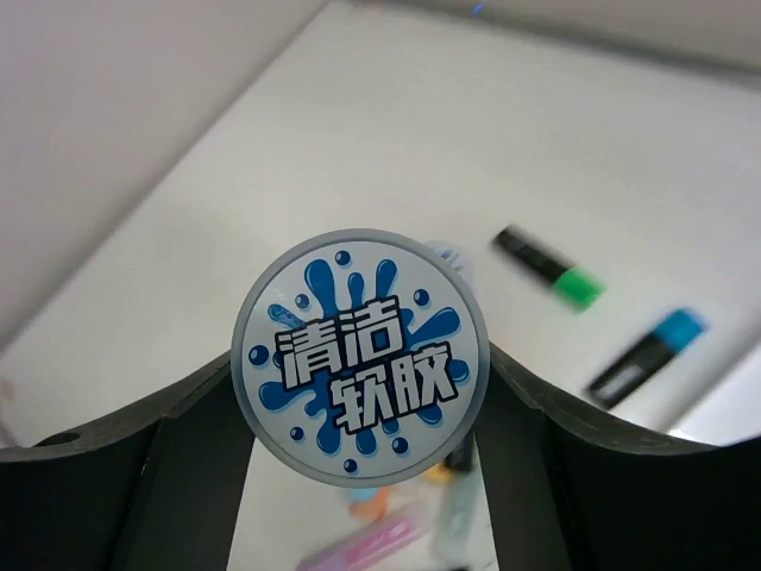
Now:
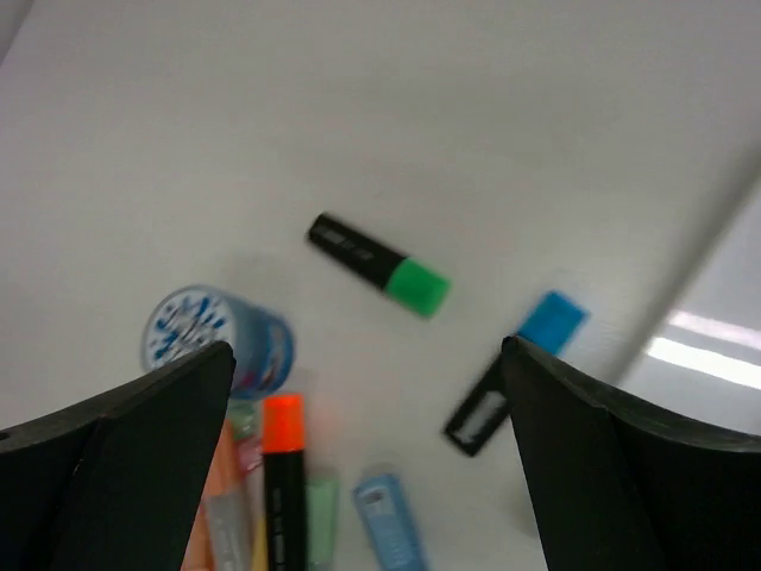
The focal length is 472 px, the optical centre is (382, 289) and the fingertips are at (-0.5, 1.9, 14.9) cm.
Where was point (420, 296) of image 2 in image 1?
[580, 293]
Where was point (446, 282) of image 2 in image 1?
[601, 287]
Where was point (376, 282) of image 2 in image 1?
[548, 278]
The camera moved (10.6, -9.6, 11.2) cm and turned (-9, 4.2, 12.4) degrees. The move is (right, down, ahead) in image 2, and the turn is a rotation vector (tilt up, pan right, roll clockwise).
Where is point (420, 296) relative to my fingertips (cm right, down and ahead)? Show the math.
In image 1: (580, 293)
Lens distortion: small
Corrected for the turn = (580, 293) rotated by (9, -4.2, -12.4) degrees = (532, 181)
Parallax in y = 181 - 296 = -115 px
Pixels from centre = 181 - 289 = -108 px
Depth = (focal length * move down - pixels from centre * move ahead) / parallax = (472 * (-9.6) - (-108) * 11.2) / (-115) = (-4531.2 - (-1209.6)) / (-115) = -3321.6 / (-115) = 28.9 cm
Right of the camera = (x - centre x) * depth / focal length = (420 - 382) * 28.9 / 472 = 2.3 cm
Down from the camera = (y - centre y) * depth / focal length = (296 - 289) * 28.9 / 472 = 0.4 cm
From the fingertips = (right, down, depth) - fingertips = (2.3, 0.4, 28.9) - (-0.5, 1.9, 14.9) = (2.8, -1.5, 14.0) cm
Would closing now pinch that exact spot? no
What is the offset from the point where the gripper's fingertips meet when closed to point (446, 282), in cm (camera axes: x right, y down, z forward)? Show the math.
In image 1: (601, 287)
Lens distortion: small
Corrected for the turn = (601, 287) rotated by (9, -4.2, -12.4) degrees = (551, 171)
Parallax in y = 171 - 282 = -111 px
Pixels from centre = 171 - 289 = -118 px
Depth = (focal length * move down - pixels from centre * move ahead) / parallax = (472 * (-9.6) - (-118) * 11.2) / (-111) = (-4531.2 - (-1321.6)) / (-111) = -3209.6 / (-111) = 28.9 cm
Right of the camera = (x - centre x) * depth / focal length = (446 - 382) * 28.9 / 472 = 3.9 cm
Down from the camera = (y - centre y) * depth / focal length = (282 - 289) * 28.9 / 472 = -0.4 cm
From the fingertips = (right, down, depth) - fingertips = (3.9, -0.4, 28.9) - (-0.5, 1.9, 14.9) = (4.4, -2.3, 14.0) cm
Would closing now pinch that exact spot? no
